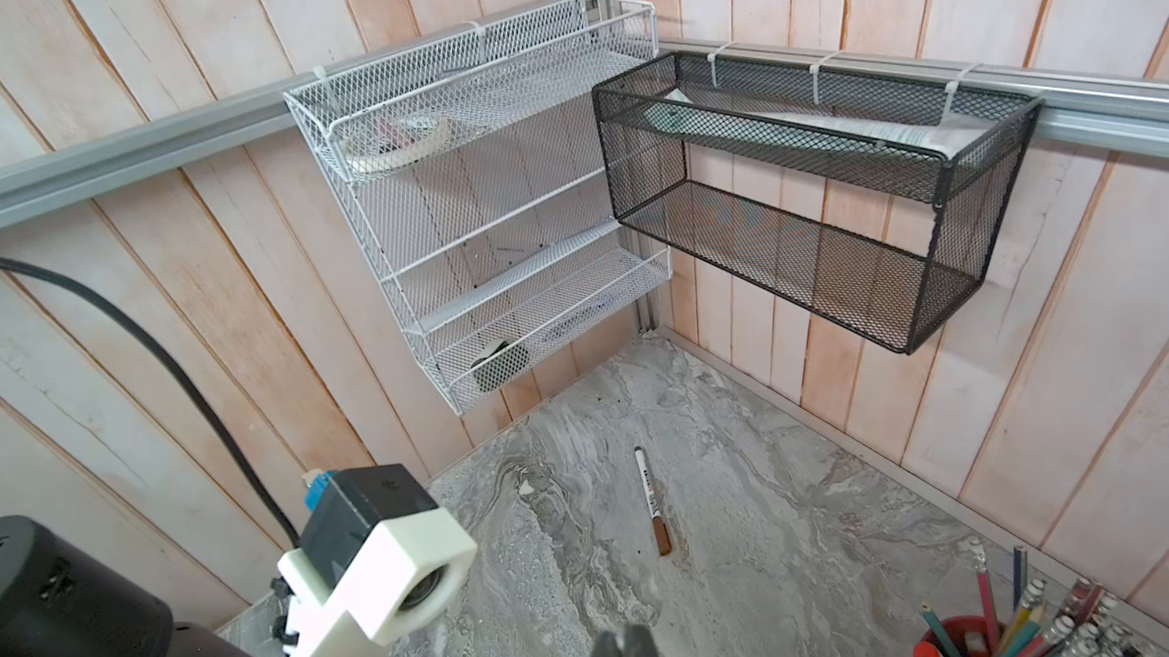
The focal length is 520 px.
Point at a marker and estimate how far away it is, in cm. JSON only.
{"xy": [660, 525], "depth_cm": 58.7}
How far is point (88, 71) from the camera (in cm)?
39.4
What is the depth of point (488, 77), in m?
0.492
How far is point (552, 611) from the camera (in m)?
0.541
